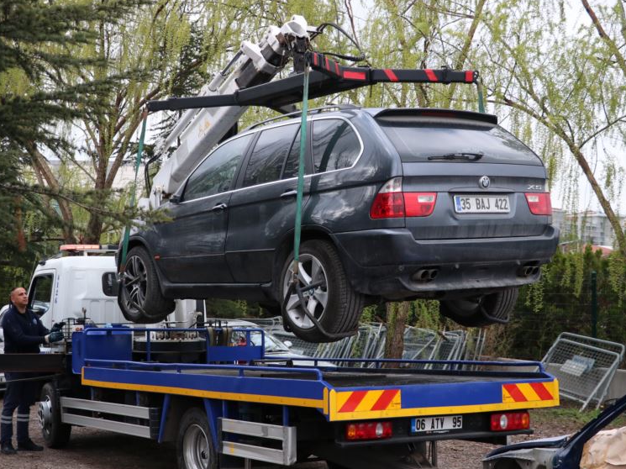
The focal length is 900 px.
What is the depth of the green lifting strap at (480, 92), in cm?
680.5
